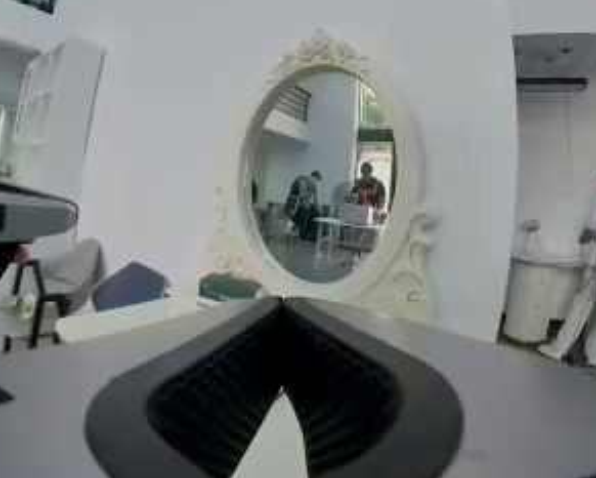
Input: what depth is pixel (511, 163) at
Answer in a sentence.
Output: That's 0.567 metres.
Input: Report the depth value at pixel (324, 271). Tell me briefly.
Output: Close to 0.827 metres.
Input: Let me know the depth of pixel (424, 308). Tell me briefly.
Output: Close to 0.663 metres.
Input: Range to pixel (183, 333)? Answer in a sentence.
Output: The camera is 0.093 metres from pixel (183, 333).
